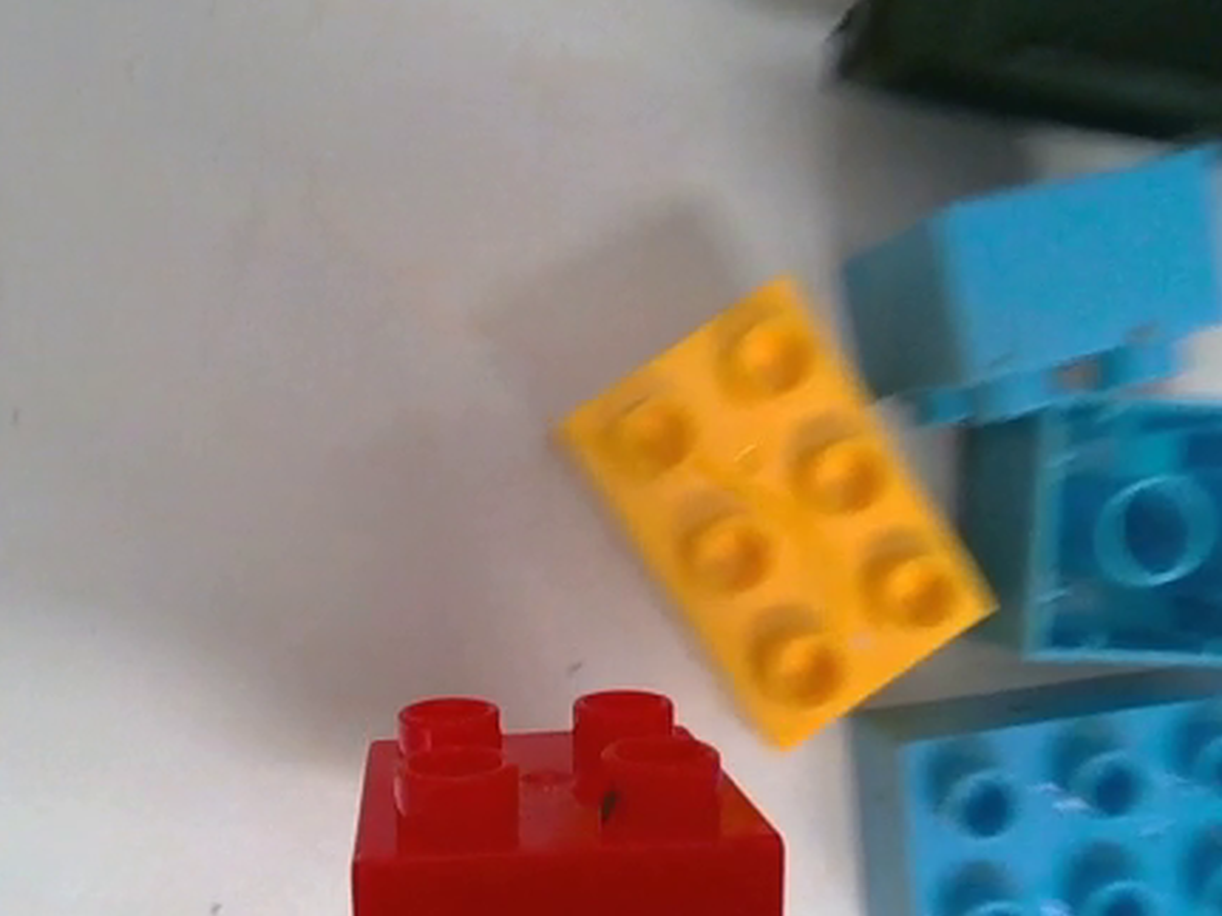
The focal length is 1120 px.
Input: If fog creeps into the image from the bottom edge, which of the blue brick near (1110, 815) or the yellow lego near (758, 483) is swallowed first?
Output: the blue brick
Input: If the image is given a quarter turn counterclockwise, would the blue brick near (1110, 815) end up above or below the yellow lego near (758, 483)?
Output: above
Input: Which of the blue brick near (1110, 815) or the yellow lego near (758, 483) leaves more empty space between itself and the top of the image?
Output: the blue brick
